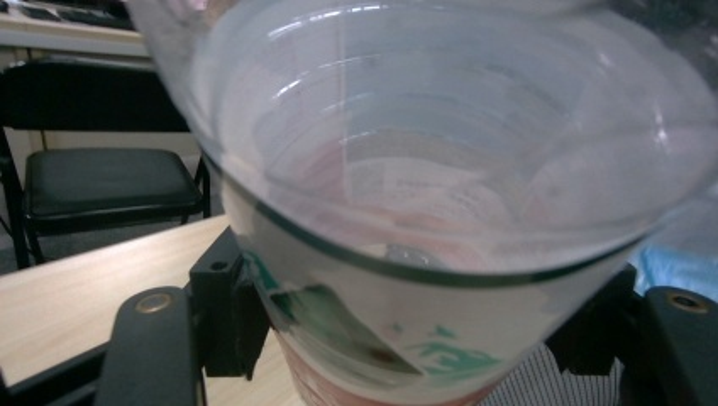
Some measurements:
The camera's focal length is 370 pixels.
Where along the depth axis is the surface at column 49, row 31, counting from the camera? [inches] Number only.
Answer: 42.5
I want to know how far the surface at column 87, row 95 is from the camera. [inches] Number only.
Answer: 29.5
How much farther off is the surface at column 187, row 208 than the surface at column 202, row 286? [inches] Number only.
Answer: 37.6
How much farther away does the surface at column 24, row 92 sit than the surface at column 271, row 381? [inches] Number only.
Answer: 14.9
I'm wondering how far the surface at column 202, row 286 is from the surface at column 187, row 208. [inches] Number only.
Answer: 41.6
how far between the surface at column 49, row 31 and the surface at column 112, row 151
[inches] Number only.
Answer: 15.3
Give me the range from the camera to the surface at column 112, row 151. [inches] Number only.
Answer: 43.9
